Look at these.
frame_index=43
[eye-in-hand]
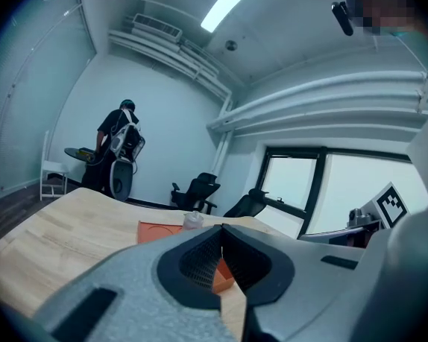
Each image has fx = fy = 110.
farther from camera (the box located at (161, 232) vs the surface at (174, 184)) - The surface at (174, 184)
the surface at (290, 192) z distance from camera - 1.4 meters
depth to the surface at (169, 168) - 2.1 meters
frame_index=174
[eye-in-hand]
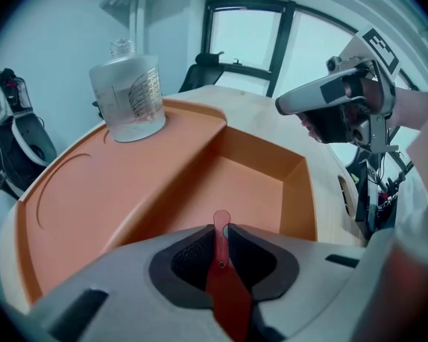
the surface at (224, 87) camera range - 0.7 meters
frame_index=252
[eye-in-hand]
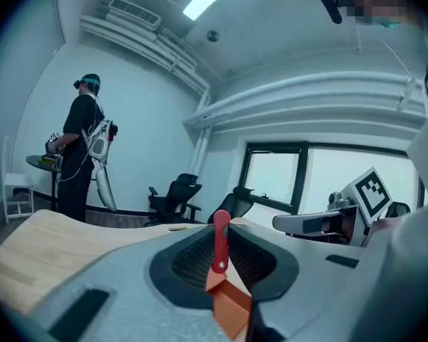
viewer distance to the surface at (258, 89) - 1.0 meters
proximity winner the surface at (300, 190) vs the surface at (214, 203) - The surface at (300, 190)
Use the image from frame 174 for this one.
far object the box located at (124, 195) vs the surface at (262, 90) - The surface at (262, 90)
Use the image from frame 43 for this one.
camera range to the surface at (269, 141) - 1.6 meters
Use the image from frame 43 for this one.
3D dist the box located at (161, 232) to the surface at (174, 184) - 1.6 meters
